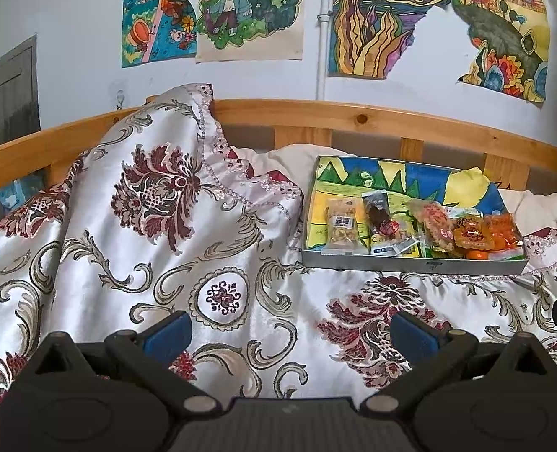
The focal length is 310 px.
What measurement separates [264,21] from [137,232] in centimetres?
53.3

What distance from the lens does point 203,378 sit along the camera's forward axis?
0.716 ft

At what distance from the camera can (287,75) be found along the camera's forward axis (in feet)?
2.043

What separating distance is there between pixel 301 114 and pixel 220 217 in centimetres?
28.2

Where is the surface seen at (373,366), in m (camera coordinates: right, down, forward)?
(0.090, 0.134, 0.265)

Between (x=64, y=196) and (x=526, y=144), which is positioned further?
(x=526, y=144)

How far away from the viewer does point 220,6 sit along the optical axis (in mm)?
579

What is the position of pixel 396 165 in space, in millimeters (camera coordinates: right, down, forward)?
(226, -118, 560)

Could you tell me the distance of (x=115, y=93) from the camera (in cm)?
73.7

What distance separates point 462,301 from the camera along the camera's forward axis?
33.2cm

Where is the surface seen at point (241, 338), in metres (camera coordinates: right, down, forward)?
(-0.036, 0.107, 0.282)

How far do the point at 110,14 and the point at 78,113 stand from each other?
0.330 metres

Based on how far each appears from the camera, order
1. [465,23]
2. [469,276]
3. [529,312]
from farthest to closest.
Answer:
[465,23]
[469,276]
[529,312]

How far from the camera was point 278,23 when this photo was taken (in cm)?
57.3

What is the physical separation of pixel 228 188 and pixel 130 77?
52.1 cm

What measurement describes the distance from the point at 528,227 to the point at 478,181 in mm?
141

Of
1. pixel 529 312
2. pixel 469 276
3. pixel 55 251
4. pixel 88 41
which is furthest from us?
pixel 88 41

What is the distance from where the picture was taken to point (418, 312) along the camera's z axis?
32.3 centimetres

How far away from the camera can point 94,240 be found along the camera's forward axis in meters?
0.263

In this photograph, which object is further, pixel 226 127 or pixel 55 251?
pixel 226 127

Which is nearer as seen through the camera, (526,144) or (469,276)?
(469,276)

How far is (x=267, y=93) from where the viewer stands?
0.651 m

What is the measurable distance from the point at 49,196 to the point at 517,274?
2.177 feet
